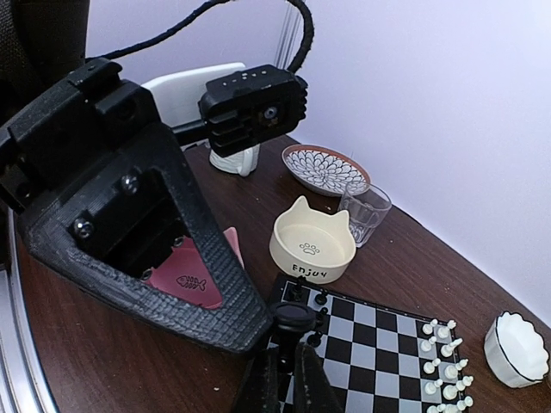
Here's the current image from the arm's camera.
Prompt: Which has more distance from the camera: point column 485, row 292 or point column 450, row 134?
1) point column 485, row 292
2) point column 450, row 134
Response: 2

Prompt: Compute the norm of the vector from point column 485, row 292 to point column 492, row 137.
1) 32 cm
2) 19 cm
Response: 1

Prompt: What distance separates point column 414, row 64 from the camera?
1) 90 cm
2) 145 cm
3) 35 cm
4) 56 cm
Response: 4

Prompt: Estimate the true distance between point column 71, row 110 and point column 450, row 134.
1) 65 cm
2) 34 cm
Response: 1

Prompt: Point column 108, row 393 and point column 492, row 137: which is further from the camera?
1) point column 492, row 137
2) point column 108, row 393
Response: 1

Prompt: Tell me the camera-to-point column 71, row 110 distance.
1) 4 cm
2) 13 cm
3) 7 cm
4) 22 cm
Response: 3

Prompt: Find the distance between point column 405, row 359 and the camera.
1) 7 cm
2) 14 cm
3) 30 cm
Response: 3

